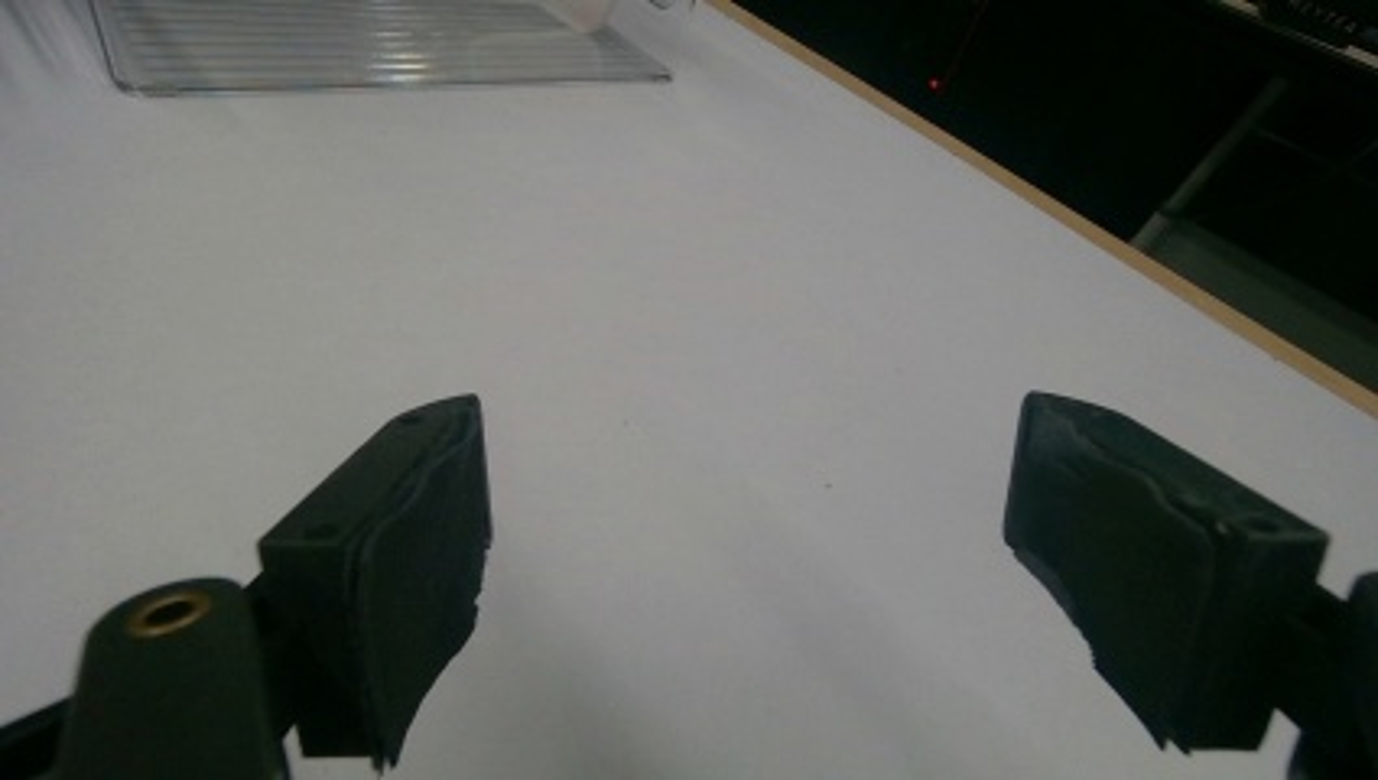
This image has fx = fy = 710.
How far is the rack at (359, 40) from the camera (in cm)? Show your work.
True span ≈ 24.3 cm
Edges: (102, 48), (635, 48)
Apparent span = 635 − 102 = 533 px
Depth = focal length × true span ÷ apparent span = 710 × 24.3 ÷ 533 = 32.4 cm
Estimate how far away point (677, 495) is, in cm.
18.1
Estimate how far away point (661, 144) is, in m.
0.325
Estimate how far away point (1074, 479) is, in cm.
8.1
